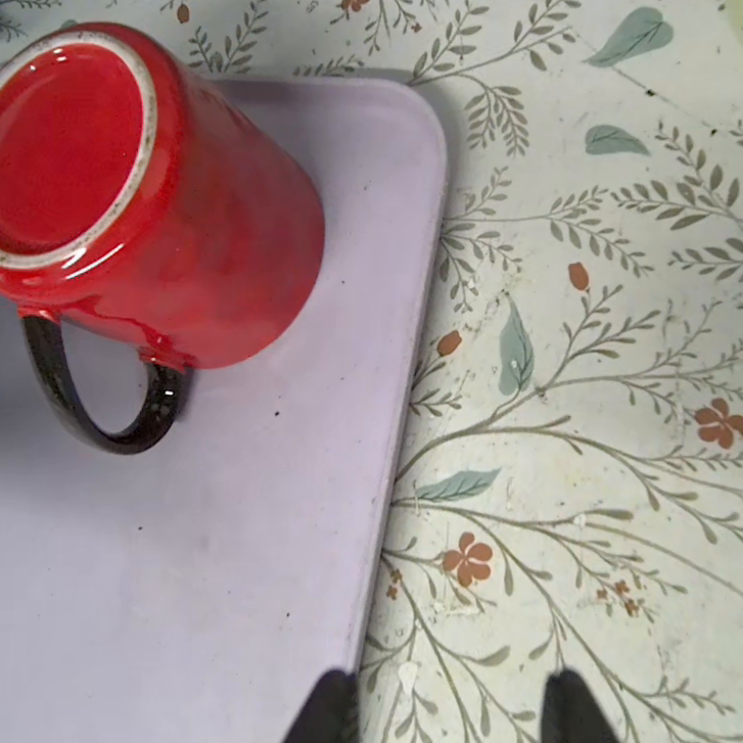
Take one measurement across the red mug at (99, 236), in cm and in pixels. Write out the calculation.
True size ≈ 8.1 cm
Opposite edges: (18, 307), (240, 114)
Size in the image = √((240 − 18)² + (307 − 114)²) = 294 px
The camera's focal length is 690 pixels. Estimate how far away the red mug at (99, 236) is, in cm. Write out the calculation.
Distance from the camera = focal length × true size ÷ size in the image = 690 × 8.1 ÷ 294 = 19.0 cm
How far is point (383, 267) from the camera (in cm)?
25.3
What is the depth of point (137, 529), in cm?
25.5
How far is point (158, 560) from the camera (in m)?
0.25
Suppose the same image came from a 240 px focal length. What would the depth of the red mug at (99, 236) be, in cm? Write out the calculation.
Distance from the camera = focal length × true size ÷ size in the image = 240 × 8.1 ÷ 294 = 6.6 cm
